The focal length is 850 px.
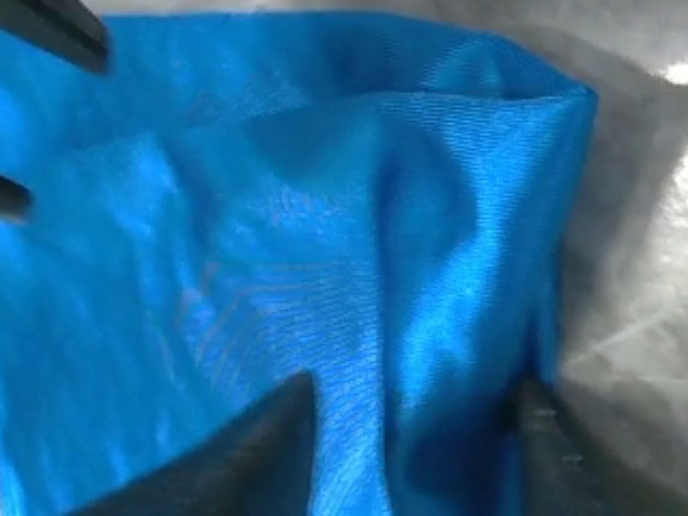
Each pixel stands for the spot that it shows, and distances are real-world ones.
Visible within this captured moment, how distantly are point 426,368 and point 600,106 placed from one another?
5.2 cm

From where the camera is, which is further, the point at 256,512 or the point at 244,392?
the point at 244,392

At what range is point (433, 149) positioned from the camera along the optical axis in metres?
0.140

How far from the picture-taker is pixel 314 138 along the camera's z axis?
0.548 ft

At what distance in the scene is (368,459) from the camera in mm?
178

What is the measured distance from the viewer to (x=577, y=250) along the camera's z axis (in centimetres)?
13.8

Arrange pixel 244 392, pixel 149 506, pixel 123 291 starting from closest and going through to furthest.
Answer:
1. pixel 149 506
2. pixel 244 392
3. pixel 123 291

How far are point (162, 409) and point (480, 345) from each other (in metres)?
0.126

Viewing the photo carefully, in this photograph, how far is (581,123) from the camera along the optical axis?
0.402ft

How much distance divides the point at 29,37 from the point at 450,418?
0.092 meters

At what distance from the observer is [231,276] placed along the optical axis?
203mm

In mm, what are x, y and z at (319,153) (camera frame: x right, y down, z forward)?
(-4, -20, 167)

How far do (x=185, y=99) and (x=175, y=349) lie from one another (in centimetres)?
6.5

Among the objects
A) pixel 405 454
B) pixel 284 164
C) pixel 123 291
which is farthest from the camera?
pixel 123 291

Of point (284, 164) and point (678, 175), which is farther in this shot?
point (284, 164)

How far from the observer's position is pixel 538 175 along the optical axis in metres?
0.125

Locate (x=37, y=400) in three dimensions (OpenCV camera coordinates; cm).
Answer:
(-10.1, 4.8, 29.1)

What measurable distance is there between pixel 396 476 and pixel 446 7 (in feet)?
0.279

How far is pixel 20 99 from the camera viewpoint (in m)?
0.254

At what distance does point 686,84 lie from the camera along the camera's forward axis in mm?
121

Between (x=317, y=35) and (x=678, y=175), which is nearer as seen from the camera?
(x=678, y=175)

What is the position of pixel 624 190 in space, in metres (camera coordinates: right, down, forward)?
(0.045, -0.011, 0.131)

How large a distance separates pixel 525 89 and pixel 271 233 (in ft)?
0.242
